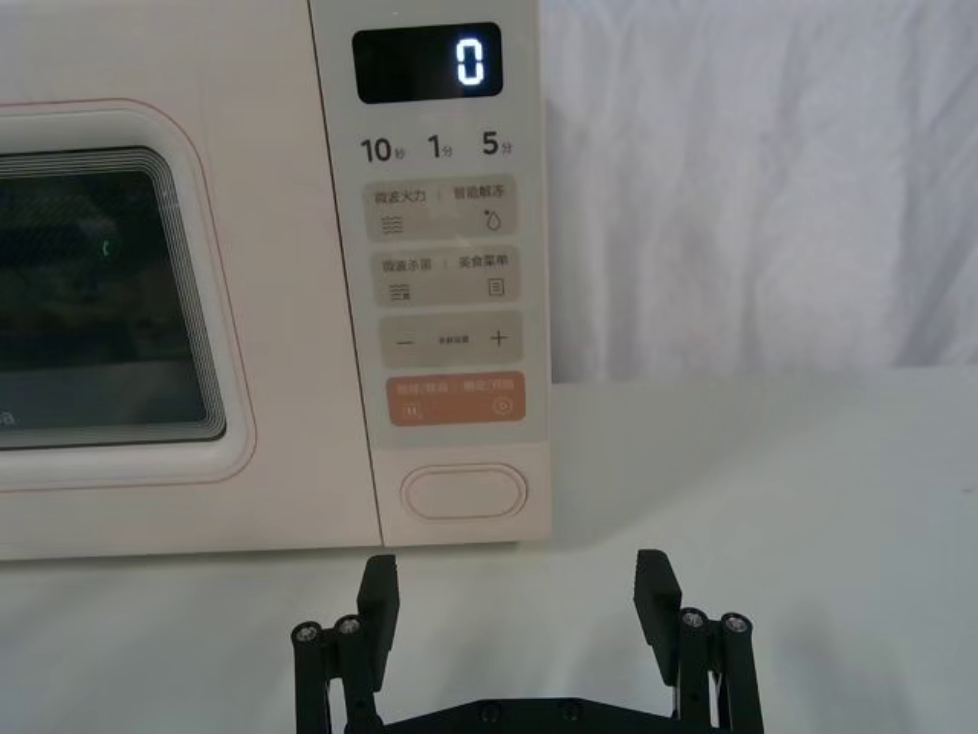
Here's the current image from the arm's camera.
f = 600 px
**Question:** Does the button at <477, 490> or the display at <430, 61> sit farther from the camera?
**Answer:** The button is further away.

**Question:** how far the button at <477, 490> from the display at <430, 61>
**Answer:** About 17.4 cm, straight-line.

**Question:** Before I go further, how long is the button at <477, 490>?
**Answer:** About 5.6 cm.

